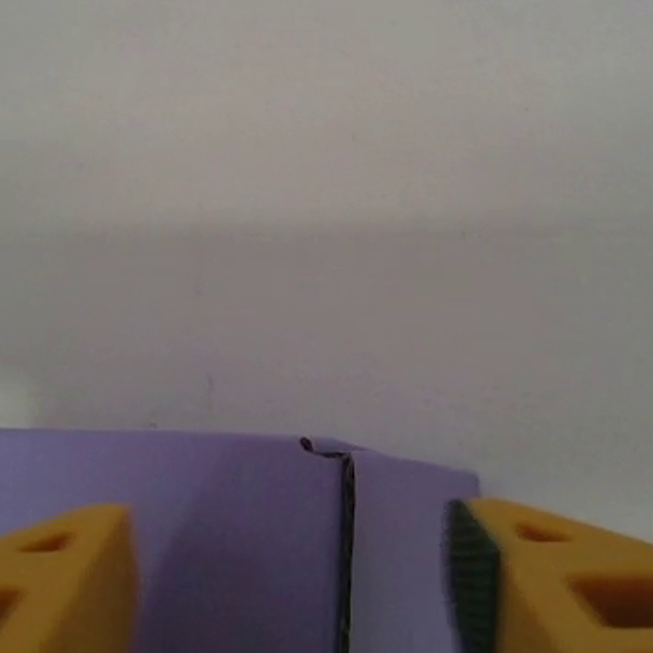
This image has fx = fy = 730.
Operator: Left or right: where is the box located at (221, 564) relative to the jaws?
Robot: Left
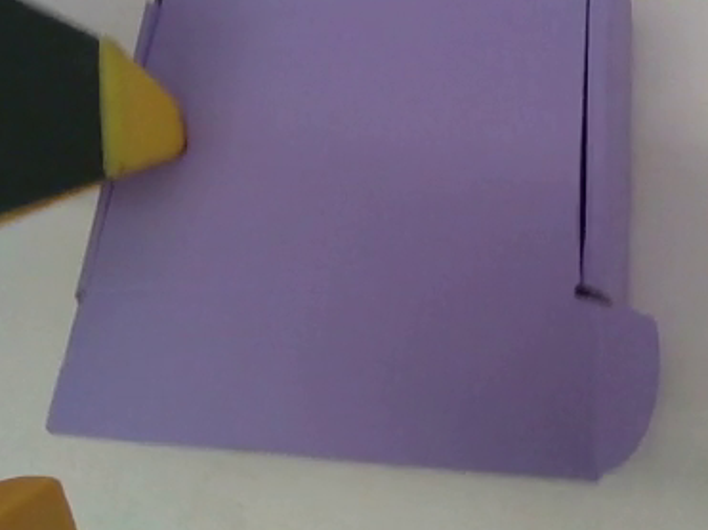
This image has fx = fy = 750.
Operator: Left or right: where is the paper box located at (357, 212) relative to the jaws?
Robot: Left
